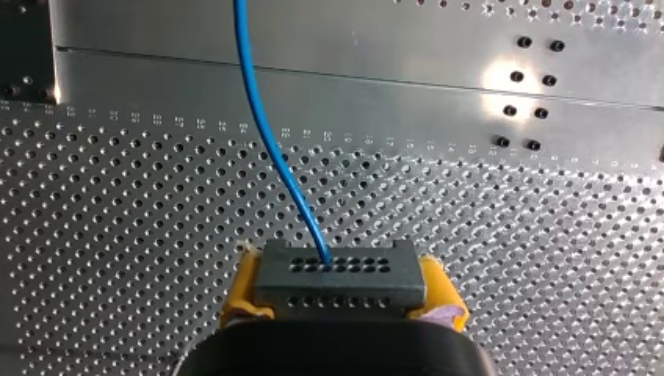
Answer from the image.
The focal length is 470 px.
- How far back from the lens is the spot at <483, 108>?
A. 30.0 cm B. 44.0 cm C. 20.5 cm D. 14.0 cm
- B
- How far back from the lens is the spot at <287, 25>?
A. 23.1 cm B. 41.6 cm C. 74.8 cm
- B
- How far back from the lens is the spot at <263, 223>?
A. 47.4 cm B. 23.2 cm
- A
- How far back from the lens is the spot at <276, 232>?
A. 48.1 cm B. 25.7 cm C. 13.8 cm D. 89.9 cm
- A
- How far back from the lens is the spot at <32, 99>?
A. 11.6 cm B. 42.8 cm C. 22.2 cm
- B
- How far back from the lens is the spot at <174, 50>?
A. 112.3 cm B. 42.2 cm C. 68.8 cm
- B
